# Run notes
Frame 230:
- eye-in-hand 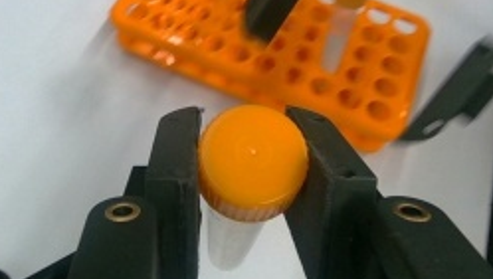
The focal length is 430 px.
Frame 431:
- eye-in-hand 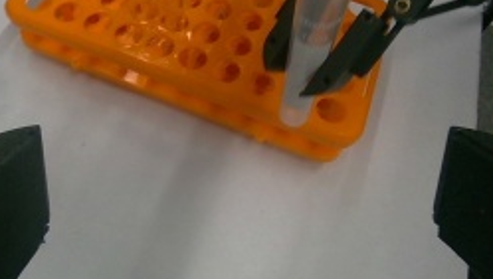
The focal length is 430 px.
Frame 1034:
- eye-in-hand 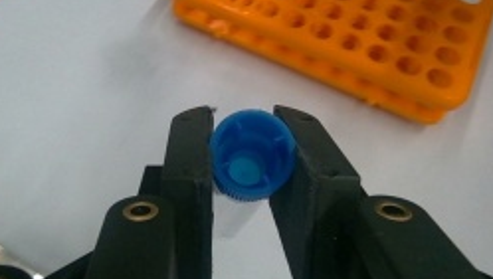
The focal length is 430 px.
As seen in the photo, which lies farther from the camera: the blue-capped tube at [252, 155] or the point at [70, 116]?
the point at [70, 116]
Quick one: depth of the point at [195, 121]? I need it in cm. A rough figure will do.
approximately 11 centimeters
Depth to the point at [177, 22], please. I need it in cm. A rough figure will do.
approximately 38 centimeters
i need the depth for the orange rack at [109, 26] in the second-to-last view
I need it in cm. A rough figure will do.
approximately 27 centimeters
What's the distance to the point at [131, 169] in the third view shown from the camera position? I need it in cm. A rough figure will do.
approximately 32 centimeters
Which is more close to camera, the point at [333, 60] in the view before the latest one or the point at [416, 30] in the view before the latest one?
the point at [333, 60] in the view before the latest one
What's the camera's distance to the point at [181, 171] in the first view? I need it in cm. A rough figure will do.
approximately 8 centimeters
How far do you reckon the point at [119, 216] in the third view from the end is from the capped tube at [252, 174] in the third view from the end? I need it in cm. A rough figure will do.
approximately 3 centimeters
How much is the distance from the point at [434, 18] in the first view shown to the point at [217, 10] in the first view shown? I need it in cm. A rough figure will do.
approximately 23 centimeters
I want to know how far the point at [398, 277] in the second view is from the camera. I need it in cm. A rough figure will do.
approximately 28 centimeters
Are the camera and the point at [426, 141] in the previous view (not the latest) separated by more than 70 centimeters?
no
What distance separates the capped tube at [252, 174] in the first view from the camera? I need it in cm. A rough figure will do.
approximately 8 centimeters
